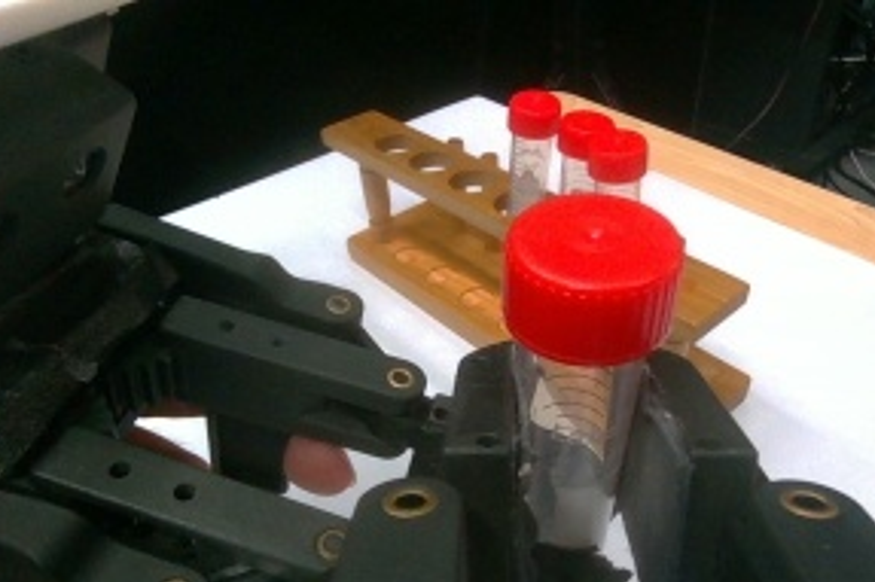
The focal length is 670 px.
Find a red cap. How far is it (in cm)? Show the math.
Position in the image: (592, 245)
Endpoints: (504, 280), (678, 280)
Size in the image = 678 - 504 = 174 px
True size: about 1.6 cm
Depth = focal length * true size / size in the image = 670 * 1.6 / 174 = 6.2 cm
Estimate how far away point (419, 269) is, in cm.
38.0
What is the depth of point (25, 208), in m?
0.098
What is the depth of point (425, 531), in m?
0.064
